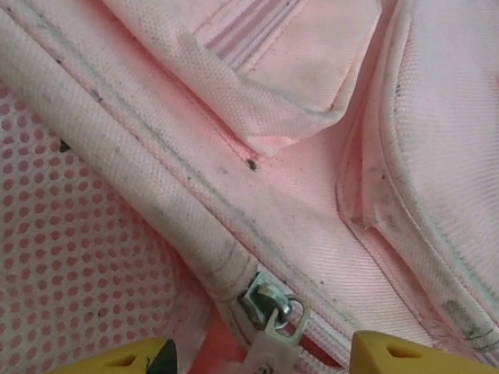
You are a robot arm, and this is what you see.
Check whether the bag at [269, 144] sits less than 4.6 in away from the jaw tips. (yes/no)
yes

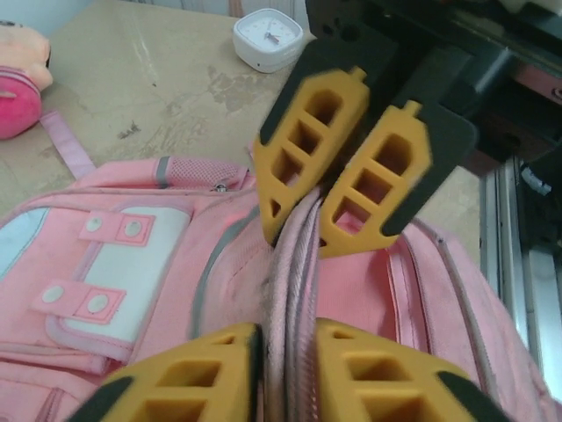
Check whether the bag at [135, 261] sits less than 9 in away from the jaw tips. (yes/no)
yes

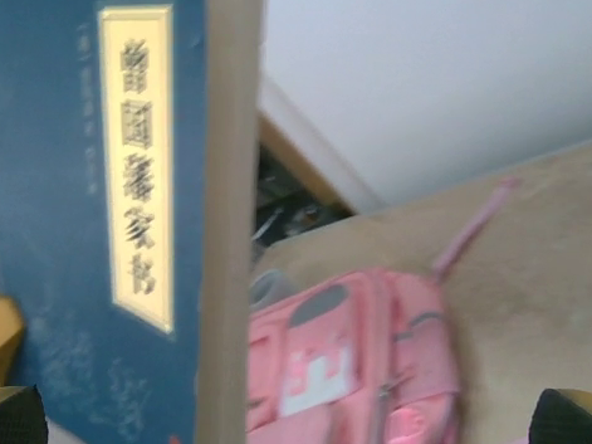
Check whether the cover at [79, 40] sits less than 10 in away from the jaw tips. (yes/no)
yes

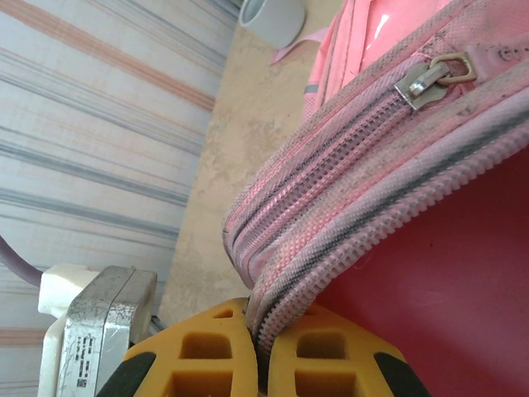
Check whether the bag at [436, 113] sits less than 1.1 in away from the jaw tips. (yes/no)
no

